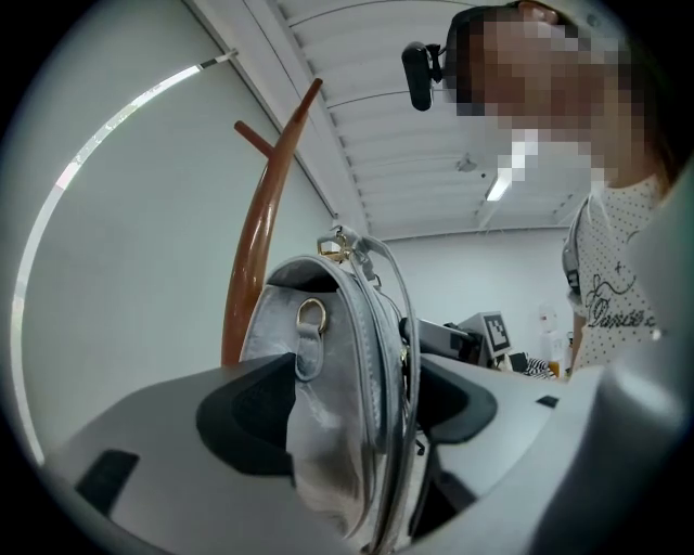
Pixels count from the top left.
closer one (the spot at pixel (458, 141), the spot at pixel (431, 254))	spot at pixel (458, 141)
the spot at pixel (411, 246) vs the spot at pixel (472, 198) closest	spot at pixel (472, 198)
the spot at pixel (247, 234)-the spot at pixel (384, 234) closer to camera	spot at pixel (247, 234)
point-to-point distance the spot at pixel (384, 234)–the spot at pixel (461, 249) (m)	1.32
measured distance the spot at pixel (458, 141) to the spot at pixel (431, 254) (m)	1.68
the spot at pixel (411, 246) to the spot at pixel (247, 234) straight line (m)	2.78
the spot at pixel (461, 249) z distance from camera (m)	2.37
